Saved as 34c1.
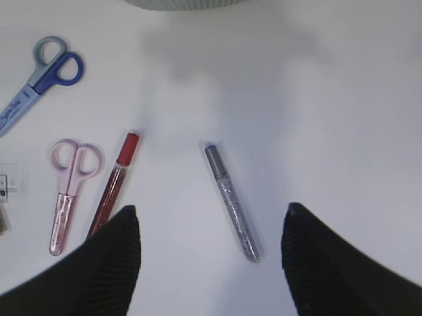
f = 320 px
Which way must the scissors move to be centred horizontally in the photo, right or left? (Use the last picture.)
right
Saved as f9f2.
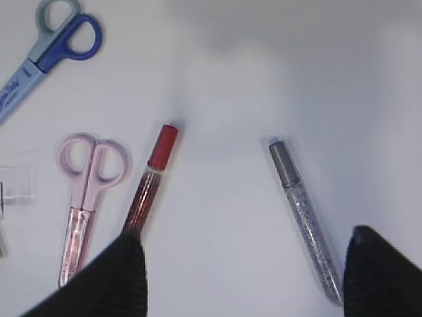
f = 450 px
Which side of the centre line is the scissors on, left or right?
left
